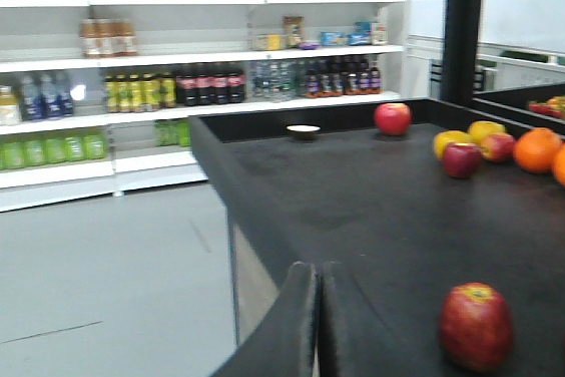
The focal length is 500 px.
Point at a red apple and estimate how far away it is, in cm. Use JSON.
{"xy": [475, 321], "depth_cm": 47.7}
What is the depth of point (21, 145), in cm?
264.7
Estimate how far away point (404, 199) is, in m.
0.926
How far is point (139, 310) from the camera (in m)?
1.752
